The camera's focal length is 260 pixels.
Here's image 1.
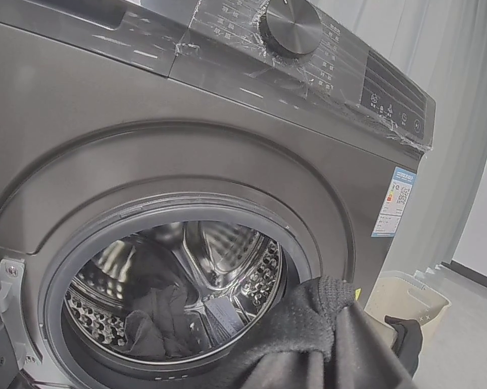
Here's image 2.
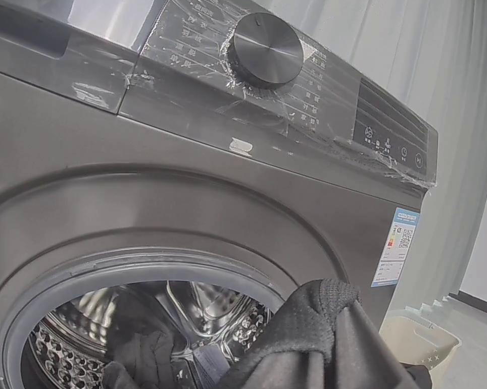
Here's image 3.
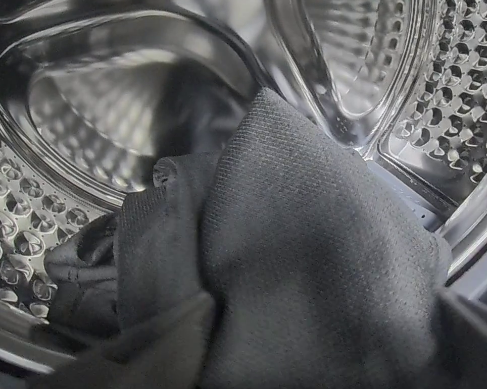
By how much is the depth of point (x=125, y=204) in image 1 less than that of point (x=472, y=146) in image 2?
1141 millimeters
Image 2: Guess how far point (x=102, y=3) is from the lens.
137 millimeters
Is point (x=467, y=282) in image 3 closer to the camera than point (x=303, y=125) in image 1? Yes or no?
yes
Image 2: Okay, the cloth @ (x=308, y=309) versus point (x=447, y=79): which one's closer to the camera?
the cloth @ (x=308, y=309)
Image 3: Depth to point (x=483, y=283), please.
76 millimeters
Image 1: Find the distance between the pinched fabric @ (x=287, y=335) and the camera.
67 millimeters
